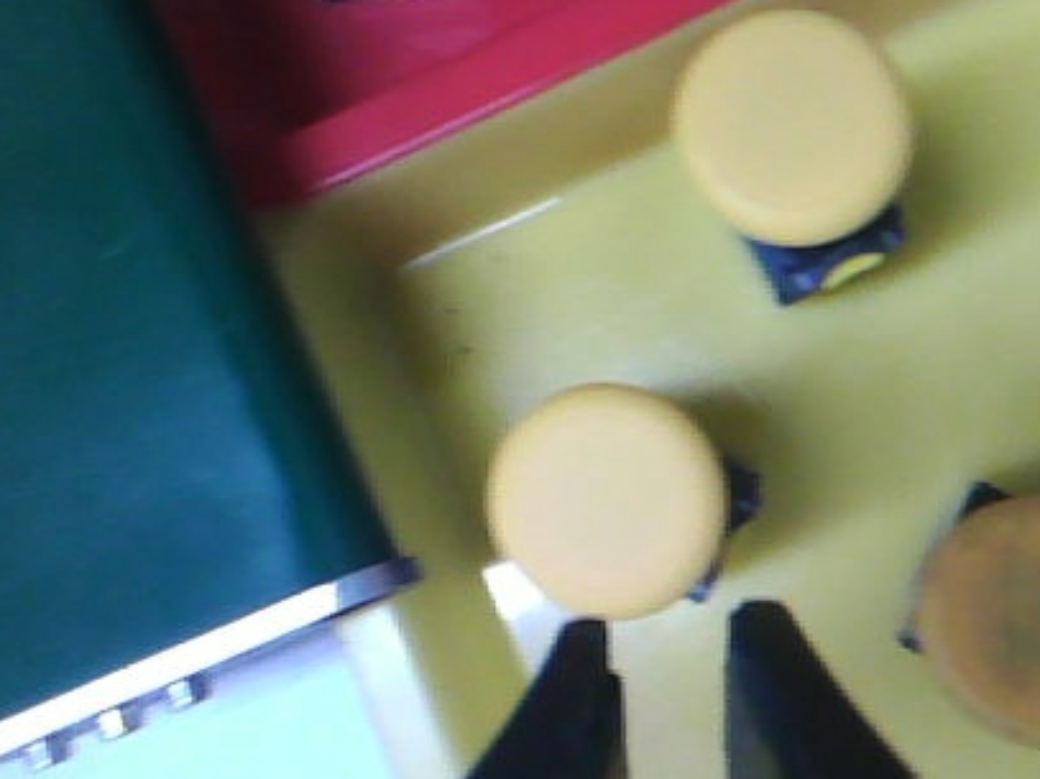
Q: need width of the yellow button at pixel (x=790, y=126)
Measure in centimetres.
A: Probably around 3.6 cm.
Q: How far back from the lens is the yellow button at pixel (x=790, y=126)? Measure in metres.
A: Its depth is about 0.203 m.
